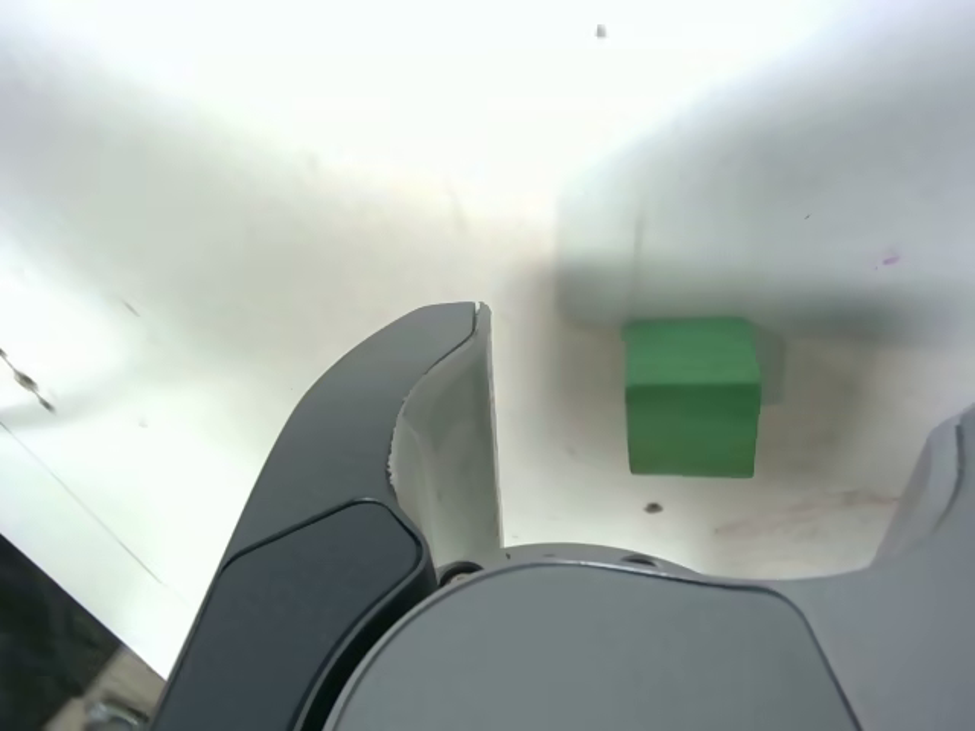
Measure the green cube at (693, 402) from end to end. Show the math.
Real size ≈ 5.3 cm
Edges: (690, 320), (696, 475)
Apparent size = √((696 − 690)² + (475 − 320)²) = 155 px
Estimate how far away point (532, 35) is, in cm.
17.0
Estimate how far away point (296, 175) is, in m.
0.213
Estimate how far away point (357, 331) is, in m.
0.248
